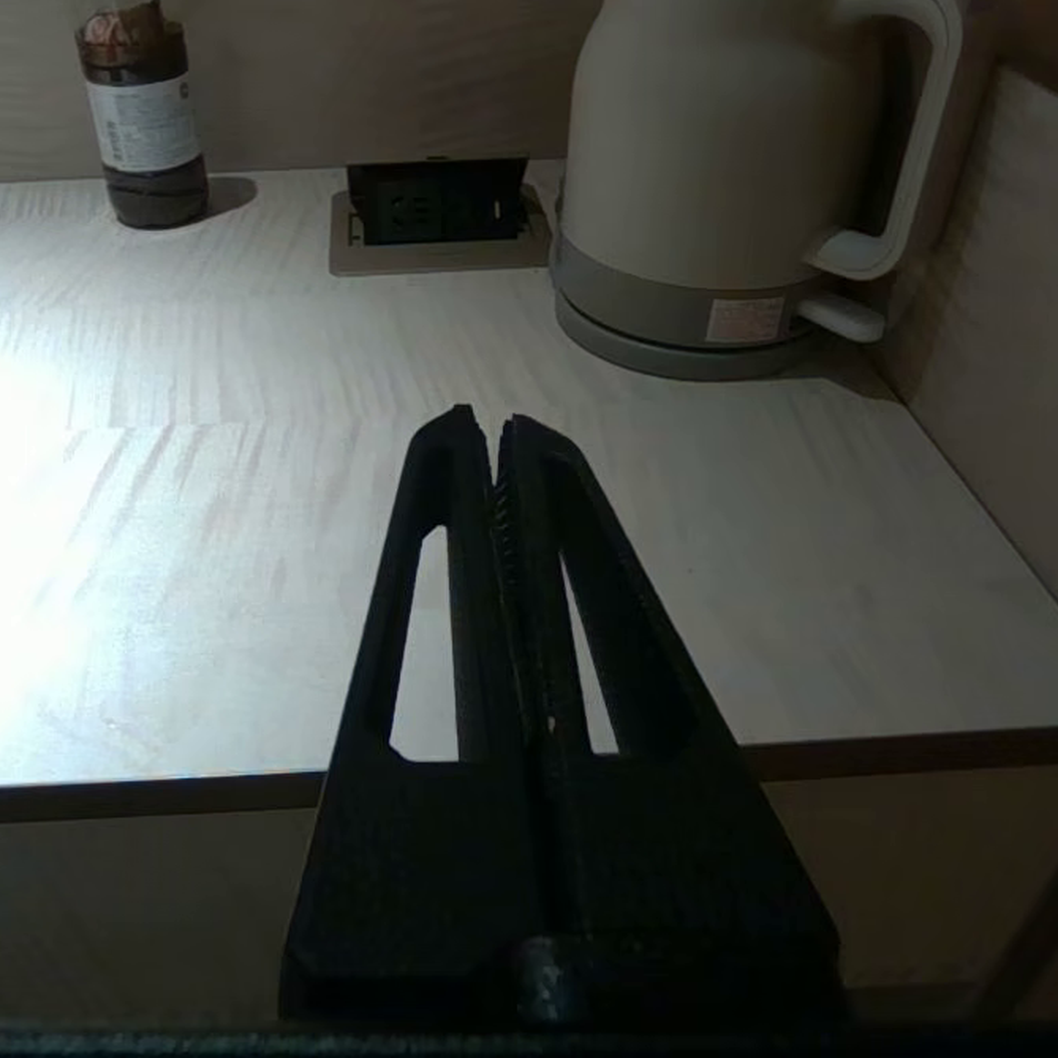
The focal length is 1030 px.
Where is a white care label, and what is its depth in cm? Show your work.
Location: (144, 127)
Edges: (97, 131), (192, 116)
Size in the image = √((192 − 97)² + (131 − 116)²) = 96 px
Physical size ≈ 5.9 cm
Distance = focal length × physical size / size in the image = 1030 × 5.9 / 96 = 63.3 cm
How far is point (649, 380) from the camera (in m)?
0.50
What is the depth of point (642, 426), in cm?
47.3
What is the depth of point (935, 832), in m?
0.35
